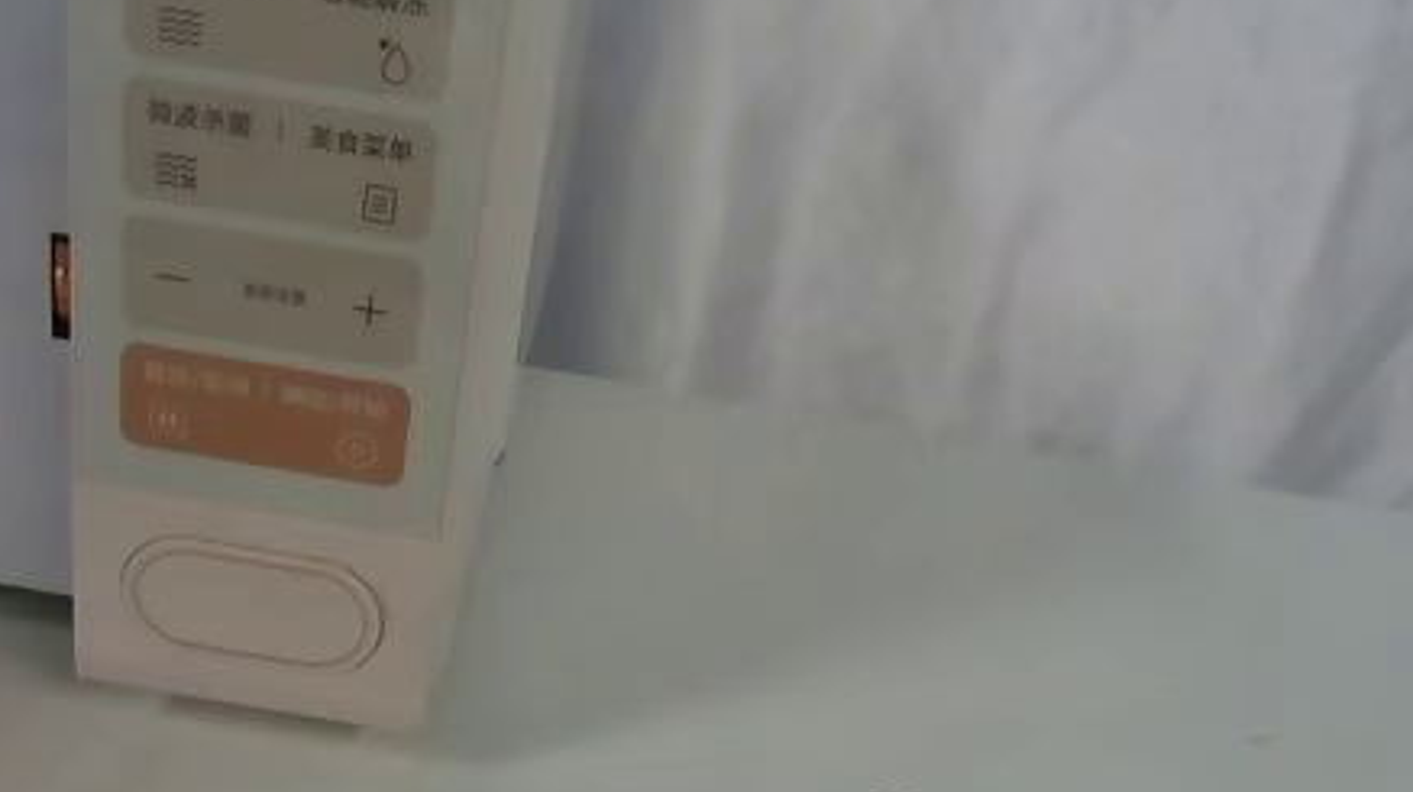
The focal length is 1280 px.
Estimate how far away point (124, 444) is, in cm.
26.0
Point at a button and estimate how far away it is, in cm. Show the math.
Pixel: (224, 599)
Opposite edges: (126, 581), (383, 629)
Size in the image = √((383 - 126)² + (629 - 581)²) = 261 px
True size ≈ 5.7 cm
Distance from the camera = focal length × true size / size in the image = 1280 × 5.7 / 261 = 28.0 cm
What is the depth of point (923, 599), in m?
0.41
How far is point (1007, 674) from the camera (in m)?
0.37
